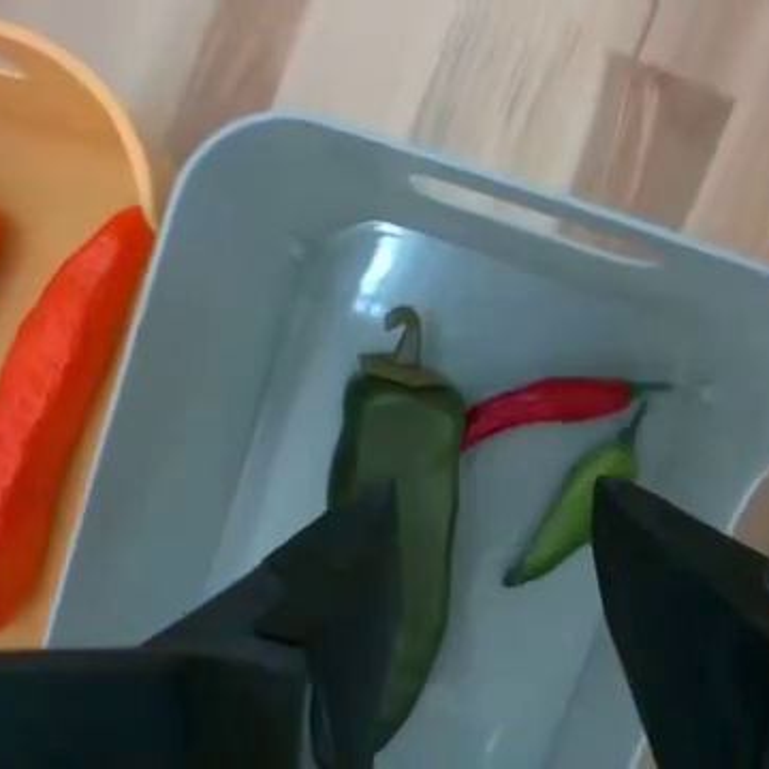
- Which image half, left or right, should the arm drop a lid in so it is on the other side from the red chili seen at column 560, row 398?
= left
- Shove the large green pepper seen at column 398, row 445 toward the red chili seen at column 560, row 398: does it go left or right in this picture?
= right
